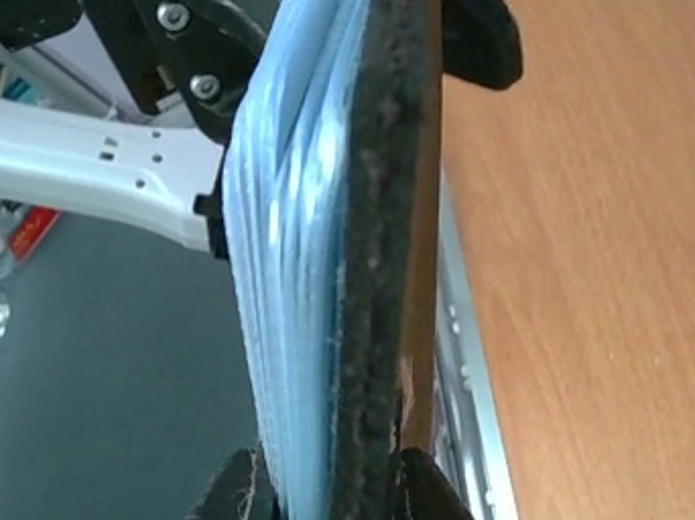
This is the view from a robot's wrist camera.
nearest to cam (point (76, 126)|point (171, 45))	point (171, 45)
camera proximity point (630, 167) vs point (114, 399)	point (630, 167)
point (141, 153) depth estimate (mm)	460
point (328, 366) depth (from camera) (mm)	72
